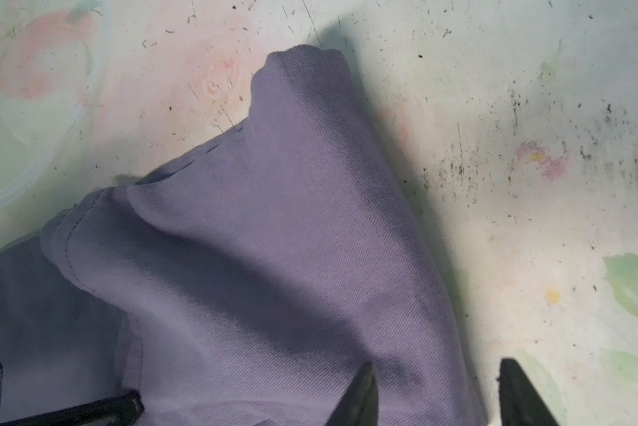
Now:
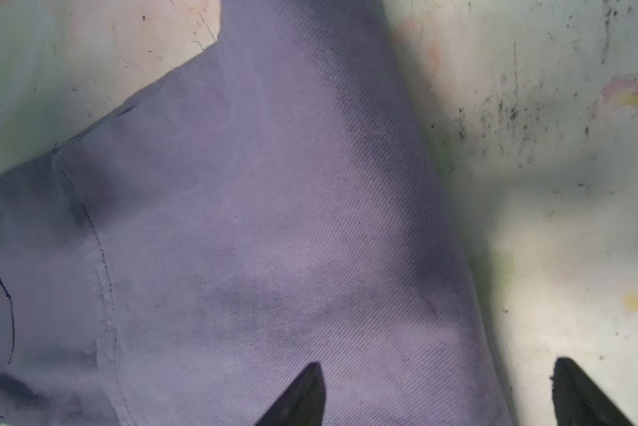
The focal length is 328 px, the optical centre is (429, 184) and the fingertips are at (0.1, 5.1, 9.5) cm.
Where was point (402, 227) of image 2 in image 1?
[399, 248]
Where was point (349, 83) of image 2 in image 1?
[354, 154]
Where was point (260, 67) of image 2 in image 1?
[281, 147]
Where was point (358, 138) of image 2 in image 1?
[363, 190]
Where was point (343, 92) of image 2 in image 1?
[350, 160]
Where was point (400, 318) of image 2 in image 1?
[402, 314]
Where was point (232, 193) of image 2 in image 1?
[254, 242]
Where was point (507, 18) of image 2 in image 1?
[452, 107]
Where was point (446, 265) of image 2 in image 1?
[431, 275]
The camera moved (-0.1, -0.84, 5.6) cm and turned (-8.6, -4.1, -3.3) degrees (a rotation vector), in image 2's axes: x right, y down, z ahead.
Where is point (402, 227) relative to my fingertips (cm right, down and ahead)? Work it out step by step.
Same point in image 1: (399, 248)
Lens distortion: small, but non-square pixels can throw off triangulation
Depth ≈ 12.4 cm
Right of the camera = (x − centre x) × depth ÷ focal length = (402 − 429) × 12.4 ÷ 328 = -1.0 cm
Down from the camera = (y − centre y) × depth ÷ focal length = (227 − 184) × 12.4 ÷ 328 = 1.6 cm
From the fingertips = (right, down, depth) − fingertips = (-1.0, 1.6, 12.4) − (0.1, 5.1, 9.5) = (-1.1, -3.5, 2.9) cm
Would closing now pinch that exact spot? no
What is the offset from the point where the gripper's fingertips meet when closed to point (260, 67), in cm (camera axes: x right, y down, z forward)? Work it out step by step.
Same point in image 1: (281, 147)
Lens distortion: small
Without the rotation = (281, 147) rotated by (8.6, 4.1, 3.3) degrees = (308, 90)
Parallax in x = 308 − 260 = 48 px
Pixels from centre = 308 − 429 = -121 px
Depth = (focal length × move right − pixels from centre × move ahead) ÷ parallax = (328 × (-0.1) − (-121) × 5.6) ÷ 48 = (-32.8 − (-677.6)) ÷ 48 = 644.8 ÷ 48 = 13.4 cm
Right of the camera ≈ -6.9 cm
Down from the camera ≈ -4.4 cm
From the fingertips = (right, down, depth) − fingertips = (-6.9, -4.4, 13.4) − (0.1, 5.1, 9.5) = (-7.0, -9.5, 3.9) cm
Would closing now pinch that exact spot? no
